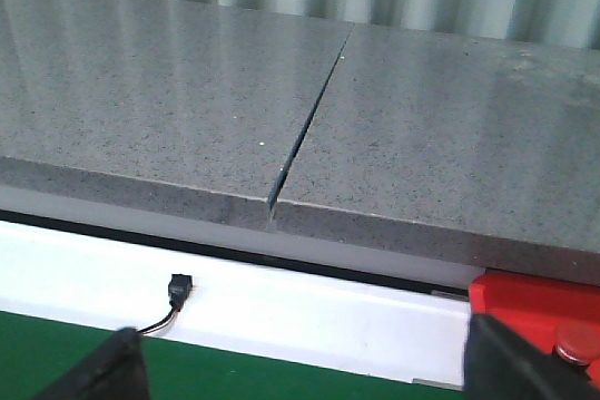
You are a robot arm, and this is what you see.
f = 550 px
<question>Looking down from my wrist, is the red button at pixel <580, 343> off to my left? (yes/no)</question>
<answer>No.</answer>
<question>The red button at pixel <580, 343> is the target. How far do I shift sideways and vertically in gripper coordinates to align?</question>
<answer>Right 216 millimetres, then down 177 millimetres.</answer>
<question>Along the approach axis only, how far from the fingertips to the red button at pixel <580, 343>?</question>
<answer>274 millimetres.</answer>
